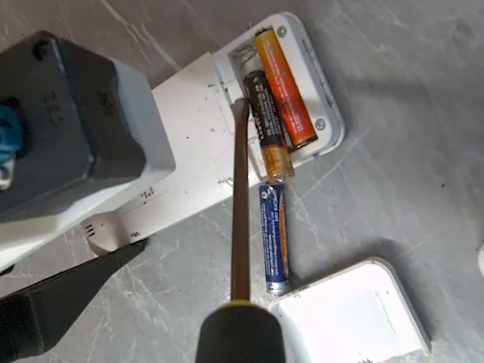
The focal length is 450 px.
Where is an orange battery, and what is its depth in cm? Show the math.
Position in the image: (282, 87)
Edges: (266, 31), (304, 144)
Span in the image = √((304 - 266)² + (144 - 31)²) = 119 px
Real span ≈ 4.5 cm
Distance from the camera = focal length × real span / span in the image = 450 × 4.5 / 119 = 17.0 cm
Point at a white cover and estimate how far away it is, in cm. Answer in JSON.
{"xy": [349, 320], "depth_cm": 17.9}
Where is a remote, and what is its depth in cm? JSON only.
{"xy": [200, 107], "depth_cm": 19.3}
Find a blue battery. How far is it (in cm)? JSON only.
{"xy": [273, 240], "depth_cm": 18.7}
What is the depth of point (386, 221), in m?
0.173
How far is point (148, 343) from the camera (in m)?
0.231
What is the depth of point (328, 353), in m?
0.185
